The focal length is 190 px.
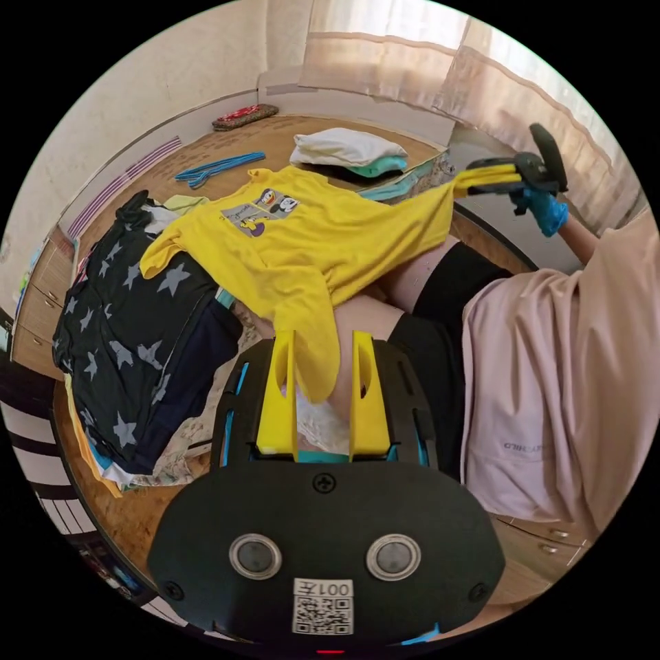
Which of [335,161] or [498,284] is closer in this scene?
[498,284]

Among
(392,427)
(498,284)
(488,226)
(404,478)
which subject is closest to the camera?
(404,478)

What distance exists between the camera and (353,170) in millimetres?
502

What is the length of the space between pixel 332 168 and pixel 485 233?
1.767m

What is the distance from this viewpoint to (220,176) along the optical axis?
23.75 inches

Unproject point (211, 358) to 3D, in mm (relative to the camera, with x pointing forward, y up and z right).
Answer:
(346, -50, -247)

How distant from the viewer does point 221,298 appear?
32.8cm

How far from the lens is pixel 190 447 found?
1.841 ft

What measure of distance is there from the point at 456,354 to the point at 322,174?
2.428 ft

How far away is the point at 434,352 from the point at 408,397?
183mm

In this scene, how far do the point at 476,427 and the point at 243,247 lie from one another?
1.579 ft

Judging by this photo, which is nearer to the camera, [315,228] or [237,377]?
[237,377]

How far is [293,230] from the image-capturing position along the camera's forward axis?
36.3 centimetres

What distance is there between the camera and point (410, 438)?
0.209 ft

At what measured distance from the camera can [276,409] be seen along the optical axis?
0.073m

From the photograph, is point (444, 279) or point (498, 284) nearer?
point (498, 284)

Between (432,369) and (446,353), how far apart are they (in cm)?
3.4

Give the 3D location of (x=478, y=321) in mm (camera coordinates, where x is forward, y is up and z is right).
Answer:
(216, 17, 195)

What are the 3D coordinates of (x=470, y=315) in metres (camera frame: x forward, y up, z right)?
(0.230, 0.025, 0.192)

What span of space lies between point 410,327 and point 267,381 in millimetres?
225

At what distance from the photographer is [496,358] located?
0.577 feet

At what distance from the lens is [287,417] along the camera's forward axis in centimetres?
7.0

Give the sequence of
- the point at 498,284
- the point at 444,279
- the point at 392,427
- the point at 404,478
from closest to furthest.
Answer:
the point at 404,478 → the point at 392,427 → the point at 498,284 → the point at 444,279
